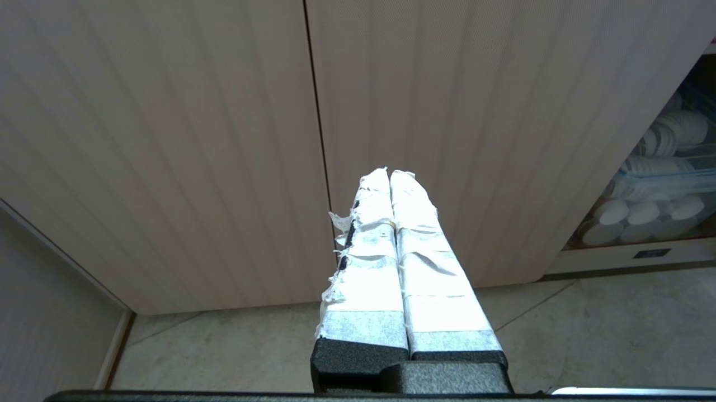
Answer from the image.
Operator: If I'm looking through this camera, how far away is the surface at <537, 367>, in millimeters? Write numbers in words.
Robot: Seven hundred twenty millimetres
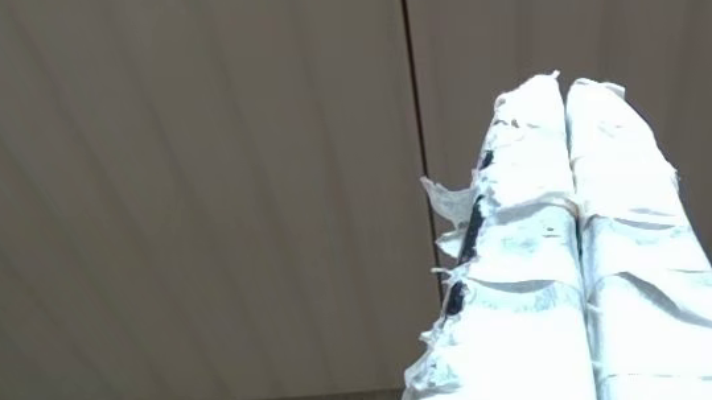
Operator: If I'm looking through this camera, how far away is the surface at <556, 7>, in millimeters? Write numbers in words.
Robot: Four hundred thirty-two millimetres
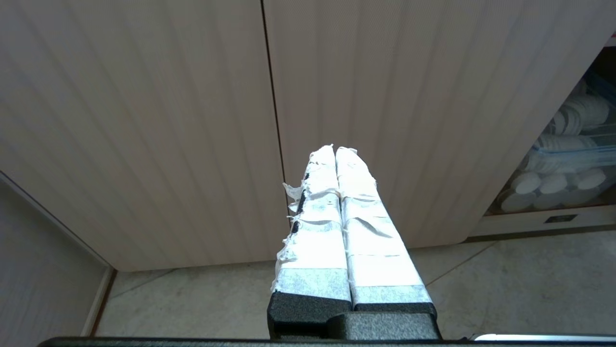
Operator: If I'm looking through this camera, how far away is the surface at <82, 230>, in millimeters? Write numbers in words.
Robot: Six hundred twenty millimetres
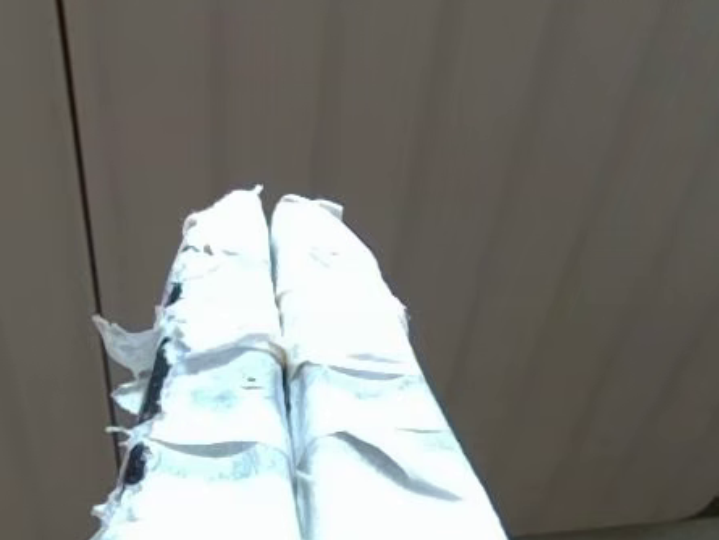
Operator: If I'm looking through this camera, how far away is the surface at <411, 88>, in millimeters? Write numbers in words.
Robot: Four hundred fifty-eight millimetres
